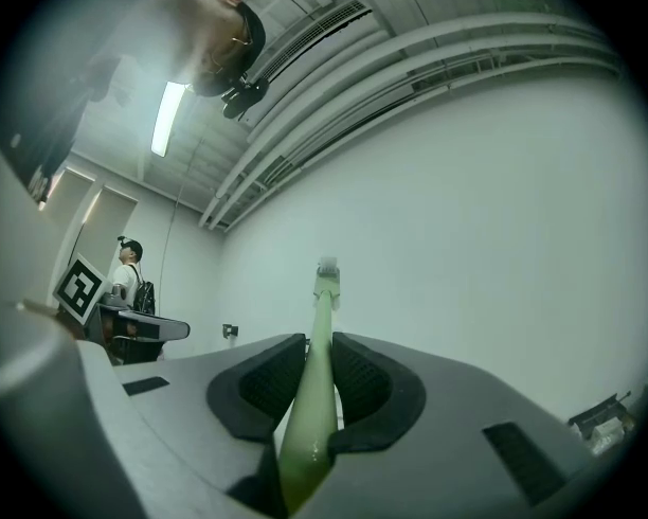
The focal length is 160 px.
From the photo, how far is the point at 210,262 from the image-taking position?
228.6 centimetres

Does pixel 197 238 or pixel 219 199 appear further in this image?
pixel 197 238

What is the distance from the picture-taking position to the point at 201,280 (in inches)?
82.98

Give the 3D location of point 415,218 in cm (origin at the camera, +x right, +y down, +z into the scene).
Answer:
(44.2, -19.5, 69.7)

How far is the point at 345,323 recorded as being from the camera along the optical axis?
0.78 m

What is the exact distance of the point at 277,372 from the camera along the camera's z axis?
75 millimetres

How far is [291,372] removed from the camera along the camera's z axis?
0.291 ft

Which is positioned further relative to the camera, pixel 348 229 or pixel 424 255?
pixel 348 229

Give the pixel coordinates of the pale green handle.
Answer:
(310, 409)

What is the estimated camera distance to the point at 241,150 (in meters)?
1.51

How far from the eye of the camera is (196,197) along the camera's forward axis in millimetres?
2097

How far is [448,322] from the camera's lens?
0.50 m

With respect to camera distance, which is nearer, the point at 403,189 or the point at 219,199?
the point at 403,189

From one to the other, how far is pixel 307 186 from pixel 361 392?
1480 mm

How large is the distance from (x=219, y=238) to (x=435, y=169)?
3033mm

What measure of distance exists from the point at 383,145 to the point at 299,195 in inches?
32.43

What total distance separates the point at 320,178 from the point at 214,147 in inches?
54.90

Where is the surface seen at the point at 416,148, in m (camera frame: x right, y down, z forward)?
(0.561, -0.664, 0.766)
